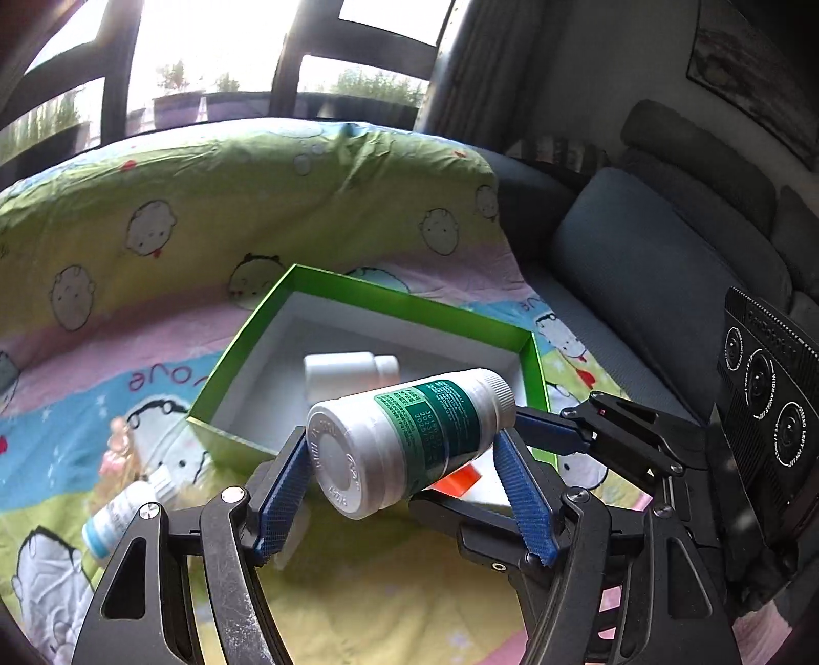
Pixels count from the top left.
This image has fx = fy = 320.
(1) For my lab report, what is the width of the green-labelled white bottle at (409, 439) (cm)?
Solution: Roughly 3.8 centimetres.
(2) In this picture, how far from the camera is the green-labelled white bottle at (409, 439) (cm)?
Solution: Roughly 9.7 centimetres.
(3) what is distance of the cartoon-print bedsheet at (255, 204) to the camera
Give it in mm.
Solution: Roughly 355 millimetres.
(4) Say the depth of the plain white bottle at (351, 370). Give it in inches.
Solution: Roughly 10.9 inches.
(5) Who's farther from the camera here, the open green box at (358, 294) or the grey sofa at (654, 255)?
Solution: The grey sofa.
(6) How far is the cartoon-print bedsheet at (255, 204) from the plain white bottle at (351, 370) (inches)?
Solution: Roughly 10.8 inches.
